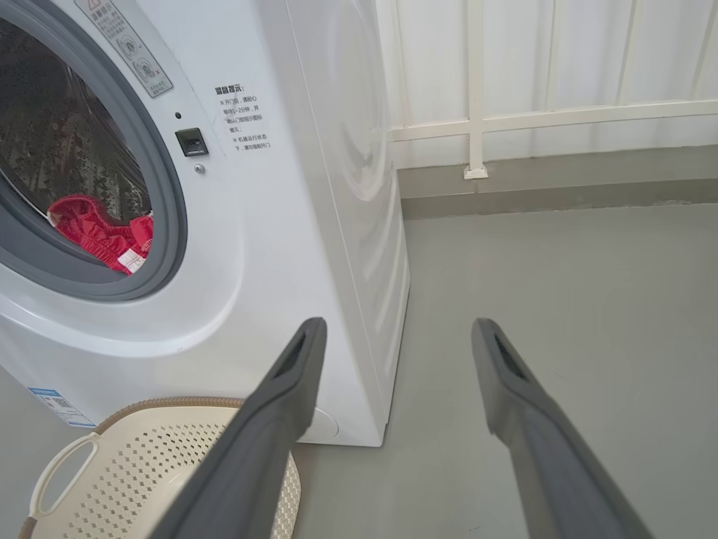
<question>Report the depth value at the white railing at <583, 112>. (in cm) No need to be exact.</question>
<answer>103</answer>
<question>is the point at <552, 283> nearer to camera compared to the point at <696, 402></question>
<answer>no</answer>
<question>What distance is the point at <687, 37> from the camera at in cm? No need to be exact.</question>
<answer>91</answer>
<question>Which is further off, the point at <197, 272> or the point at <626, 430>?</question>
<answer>point at <626, 430></answer>
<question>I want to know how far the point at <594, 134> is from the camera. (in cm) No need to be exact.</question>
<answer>114</answer>
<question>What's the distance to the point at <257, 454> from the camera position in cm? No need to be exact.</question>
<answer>7</answer>
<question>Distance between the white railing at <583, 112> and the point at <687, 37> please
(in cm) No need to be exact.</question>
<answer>30</answer>
